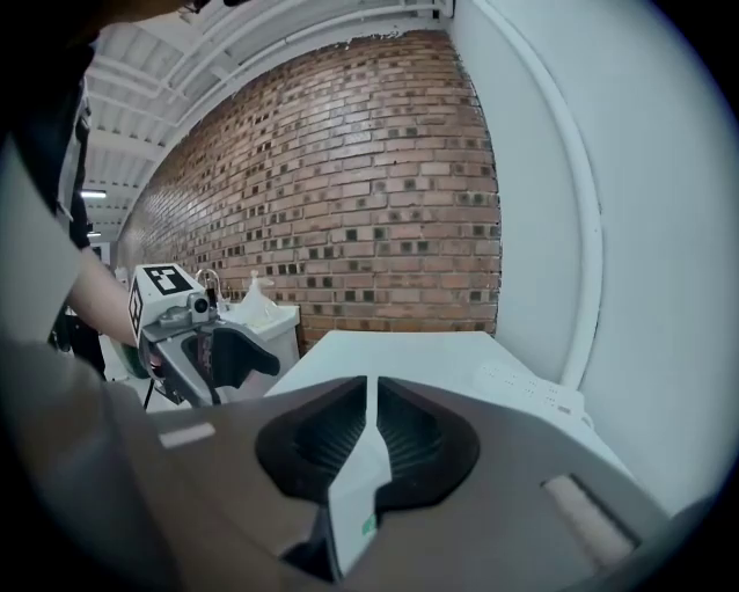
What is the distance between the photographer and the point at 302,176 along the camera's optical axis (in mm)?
654

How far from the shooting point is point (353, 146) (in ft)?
1.91

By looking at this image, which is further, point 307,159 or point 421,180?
point 307,159

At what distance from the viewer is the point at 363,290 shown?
688 millimetres

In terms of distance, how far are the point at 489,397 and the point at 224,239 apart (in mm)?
1315

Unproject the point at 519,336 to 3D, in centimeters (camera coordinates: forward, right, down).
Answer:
(43.0, 46.0, 12.9)

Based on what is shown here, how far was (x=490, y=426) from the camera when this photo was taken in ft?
0.15

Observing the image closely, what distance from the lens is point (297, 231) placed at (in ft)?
2.32

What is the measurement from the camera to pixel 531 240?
361 millimetres

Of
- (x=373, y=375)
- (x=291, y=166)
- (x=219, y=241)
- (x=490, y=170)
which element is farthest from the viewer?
(x=219, y=241)

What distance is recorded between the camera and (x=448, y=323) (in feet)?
2.09

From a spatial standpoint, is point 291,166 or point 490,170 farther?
point 291,166

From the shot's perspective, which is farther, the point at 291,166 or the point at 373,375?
the point at 291,166

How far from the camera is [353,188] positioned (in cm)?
61.9

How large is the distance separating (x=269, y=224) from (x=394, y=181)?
0.60 metres

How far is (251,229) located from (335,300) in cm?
57.6

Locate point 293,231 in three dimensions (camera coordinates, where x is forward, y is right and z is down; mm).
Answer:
(710, -337, -284)

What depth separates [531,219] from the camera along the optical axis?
34.8 centimetres

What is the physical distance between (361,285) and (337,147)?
1.972ft

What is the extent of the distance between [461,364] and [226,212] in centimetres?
130.7

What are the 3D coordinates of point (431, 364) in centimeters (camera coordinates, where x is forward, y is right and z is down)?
(42.2, 15.9, 17.8)

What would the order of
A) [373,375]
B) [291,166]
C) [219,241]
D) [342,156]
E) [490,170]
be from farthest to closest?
[219,241], [291,166], [342,156], [490,170], [373,375]

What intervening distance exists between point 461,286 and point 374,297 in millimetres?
334
